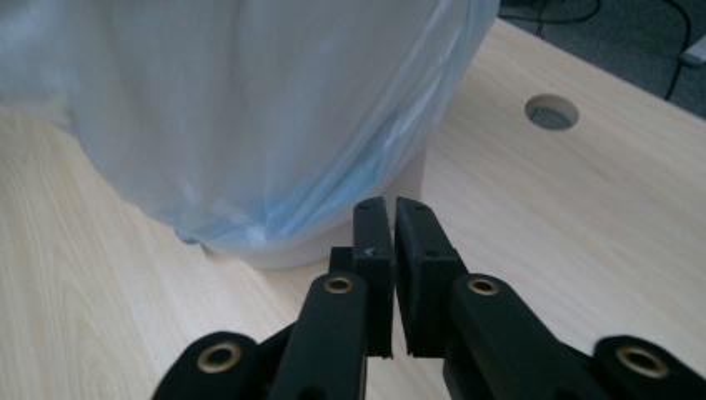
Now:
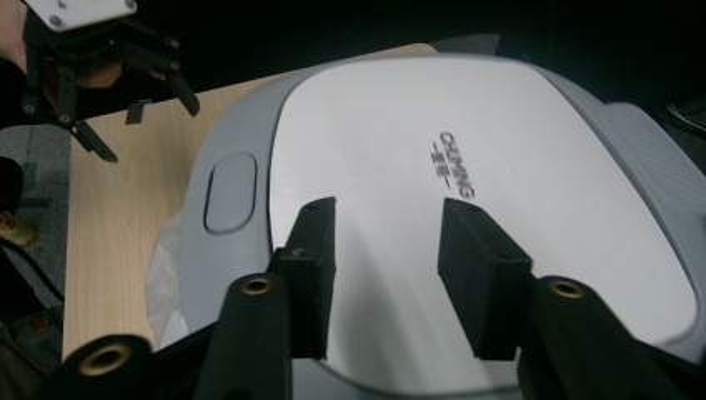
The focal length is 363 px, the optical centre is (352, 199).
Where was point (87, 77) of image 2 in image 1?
out of view
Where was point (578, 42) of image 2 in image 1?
out of view
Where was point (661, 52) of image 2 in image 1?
out of view
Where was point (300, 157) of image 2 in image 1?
out of view
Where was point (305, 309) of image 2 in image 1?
on the gripper
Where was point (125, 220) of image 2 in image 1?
[20, 160]
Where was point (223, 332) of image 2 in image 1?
on the gripper
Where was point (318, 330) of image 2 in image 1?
on the gripper
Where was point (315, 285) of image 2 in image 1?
on the gripper
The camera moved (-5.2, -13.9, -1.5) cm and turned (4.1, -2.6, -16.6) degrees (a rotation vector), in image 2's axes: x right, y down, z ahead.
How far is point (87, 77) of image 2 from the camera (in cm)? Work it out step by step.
Match in image 1: out of view, so can't triangulate
Estimated depth: about 32.8 cm
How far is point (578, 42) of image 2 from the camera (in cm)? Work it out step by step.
Match in image 1: out of view, so can't triangulate
Estimated depth: about 138.8 cm
